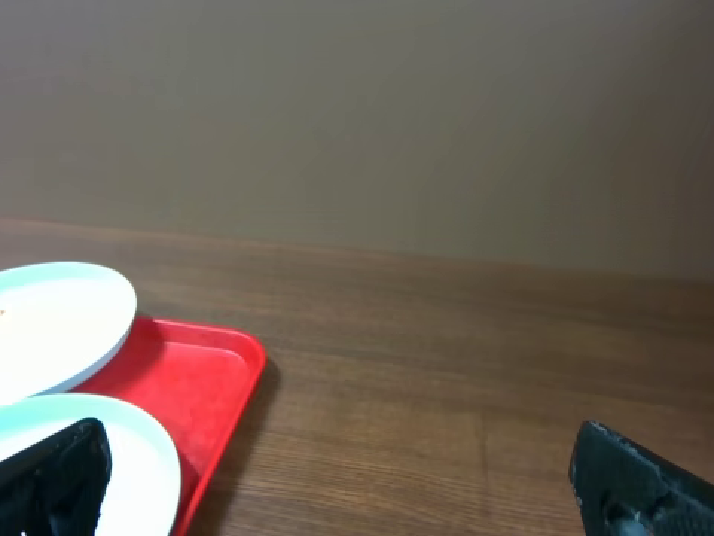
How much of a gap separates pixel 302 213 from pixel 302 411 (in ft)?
1.022

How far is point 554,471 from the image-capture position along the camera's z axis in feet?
1.060

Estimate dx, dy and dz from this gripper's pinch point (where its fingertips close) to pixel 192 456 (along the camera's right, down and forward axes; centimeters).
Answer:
(-10.4, 8.8, 21.6)

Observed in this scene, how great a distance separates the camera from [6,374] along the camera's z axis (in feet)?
1.184

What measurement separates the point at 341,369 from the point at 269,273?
18.9 cm

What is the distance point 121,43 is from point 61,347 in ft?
1.174

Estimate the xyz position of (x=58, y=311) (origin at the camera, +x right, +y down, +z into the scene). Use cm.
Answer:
(-27.1, 4.0, 42.6)

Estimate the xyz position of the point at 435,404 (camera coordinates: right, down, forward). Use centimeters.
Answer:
(6.0, 10.5, 37.5)

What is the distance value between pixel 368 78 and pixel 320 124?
0.075m

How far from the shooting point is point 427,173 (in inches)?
22.58

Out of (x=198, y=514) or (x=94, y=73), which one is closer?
(x=198, y=514)

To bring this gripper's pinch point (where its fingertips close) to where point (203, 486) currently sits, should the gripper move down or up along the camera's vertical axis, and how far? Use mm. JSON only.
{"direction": "down", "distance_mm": 94}

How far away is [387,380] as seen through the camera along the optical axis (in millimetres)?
395

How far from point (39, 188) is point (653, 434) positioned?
742mm

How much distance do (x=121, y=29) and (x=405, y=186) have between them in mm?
372

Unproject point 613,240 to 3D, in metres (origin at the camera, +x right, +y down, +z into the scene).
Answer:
(0.308, -0.033, 0.588)

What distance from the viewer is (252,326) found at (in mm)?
452

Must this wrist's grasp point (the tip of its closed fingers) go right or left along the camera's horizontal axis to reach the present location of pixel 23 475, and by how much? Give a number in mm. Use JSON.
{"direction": "left", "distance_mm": 45}

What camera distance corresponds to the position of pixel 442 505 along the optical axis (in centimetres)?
29.4

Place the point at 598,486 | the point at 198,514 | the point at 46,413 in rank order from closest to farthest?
the point at 598,486, the point at 198,514, the point at 46,413

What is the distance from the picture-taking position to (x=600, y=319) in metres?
0.505

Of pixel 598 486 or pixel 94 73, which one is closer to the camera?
pixel 598 486

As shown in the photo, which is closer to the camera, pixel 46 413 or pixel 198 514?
pixel 198 514

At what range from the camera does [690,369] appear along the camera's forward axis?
435mm

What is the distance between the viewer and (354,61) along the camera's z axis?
525 millimetres

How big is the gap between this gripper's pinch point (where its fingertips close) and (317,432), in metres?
0.259

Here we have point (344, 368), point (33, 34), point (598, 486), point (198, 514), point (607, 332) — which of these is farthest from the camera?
point (33, 34)
